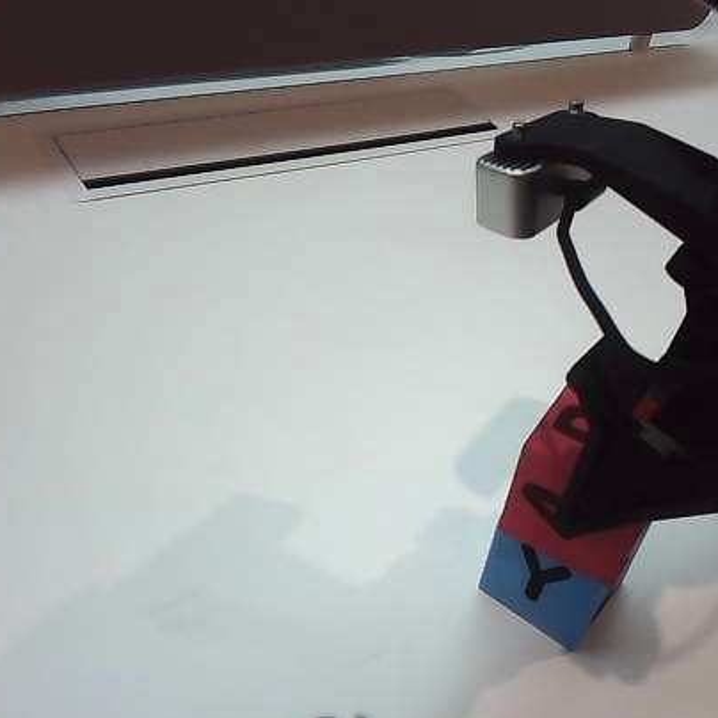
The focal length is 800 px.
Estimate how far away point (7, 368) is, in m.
0.430
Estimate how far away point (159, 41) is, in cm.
64.0
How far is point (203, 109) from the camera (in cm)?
68.7
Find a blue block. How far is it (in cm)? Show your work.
Pixel: (541, 590)
Opposite edges: (489, 554), (590, 620)
Apparent size = sqrt((590 - 489)^2 + (620 - 554)^2) = 121 px
Physical size ≈ 5.0 cm
Distance = focal length * physical size / apparent size = 800 * 5.0 / 121 = 33.1 cm
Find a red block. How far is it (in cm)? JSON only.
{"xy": [601, 555], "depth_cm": 30.9}
